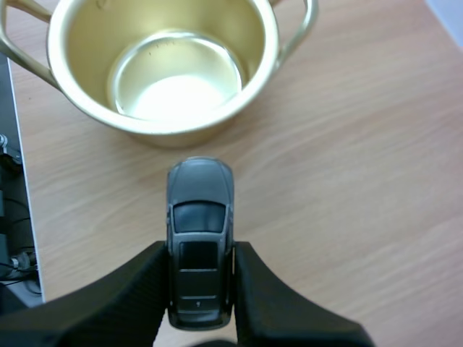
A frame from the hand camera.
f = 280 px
Looking at the small dark grey toy car at 198,238, how wide is it? In cm, please. Tell me briefly. 2.5 centimeters
Could you estimate how far the small dark grey toy car at 198,238 is from the camera? In cm, please. Tell me briefly. The small dark grey toy car at 198,238 sits about 10.4 centimeters away.
Measure the straight-line distance from the pot at 168,61 to the small dark grey toy car at 198,238. In cm, please. Tell me briefly. 21.8 centimeters or so.
Need to know how long the small dark grey toy car at 198,238 is before moving on. In cm, please. Tell me briefly. Estimated 6.7 centimeters.
